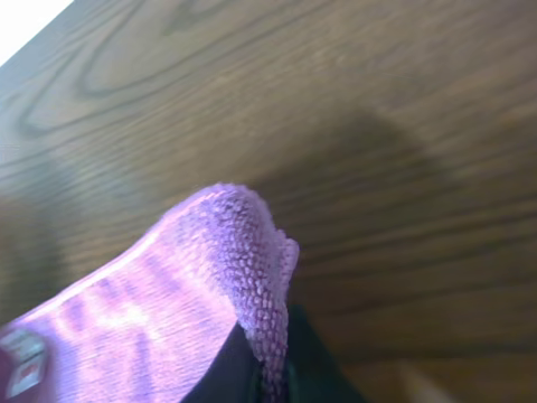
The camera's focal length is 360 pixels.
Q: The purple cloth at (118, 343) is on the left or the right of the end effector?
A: To grasp the purple cloth, the jaws have to slide left.
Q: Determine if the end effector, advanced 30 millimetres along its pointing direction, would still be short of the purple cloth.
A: yes
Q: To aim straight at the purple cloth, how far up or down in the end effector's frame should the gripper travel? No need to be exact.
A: Relative to where the jaws point in the wrist view, the purple cloth is 60 millimetres down.
